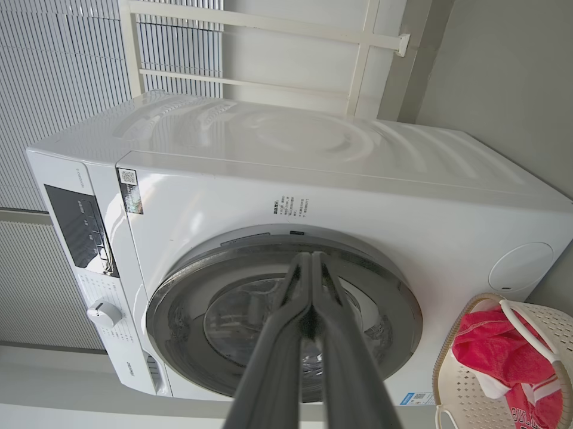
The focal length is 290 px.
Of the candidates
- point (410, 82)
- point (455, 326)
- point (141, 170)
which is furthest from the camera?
point (410, 82)

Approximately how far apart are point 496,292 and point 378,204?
290 millimetres

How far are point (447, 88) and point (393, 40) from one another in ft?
1.17

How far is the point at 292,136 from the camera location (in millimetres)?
571

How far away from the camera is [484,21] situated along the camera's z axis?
2.481 feet

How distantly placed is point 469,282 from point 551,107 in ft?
1.24

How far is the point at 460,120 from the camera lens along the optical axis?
2.728 feet

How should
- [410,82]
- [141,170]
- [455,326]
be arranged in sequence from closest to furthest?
[141,170]
[455,326]
[410,82]

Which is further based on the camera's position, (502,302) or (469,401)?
(469,401)

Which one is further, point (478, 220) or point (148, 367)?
point (148, 367)

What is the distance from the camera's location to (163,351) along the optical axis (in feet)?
1.59

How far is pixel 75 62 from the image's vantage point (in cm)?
114.7

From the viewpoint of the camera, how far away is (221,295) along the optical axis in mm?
466

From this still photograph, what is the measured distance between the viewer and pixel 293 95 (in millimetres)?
1300

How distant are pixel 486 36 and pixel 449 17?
0.866 feet

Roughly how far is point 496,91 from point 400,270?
0.55 metres

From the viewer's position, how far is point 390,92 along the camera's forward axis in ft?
4.01

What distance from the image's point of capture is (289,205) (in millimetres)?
403

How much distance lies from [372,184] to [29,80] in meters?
1.44

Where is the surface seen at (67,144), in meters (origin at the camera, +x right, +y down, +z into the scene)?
(-0.297, -0.095, 0.417)

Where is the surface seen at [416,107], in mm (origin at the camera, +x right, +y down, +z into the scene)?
(486, -401, 1103)

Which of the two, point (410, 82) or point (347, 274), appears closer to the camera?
point (347, 274)

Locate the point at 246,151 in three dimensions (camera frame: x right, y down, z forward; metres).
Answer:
(-0.062, -0.100, 0.478)
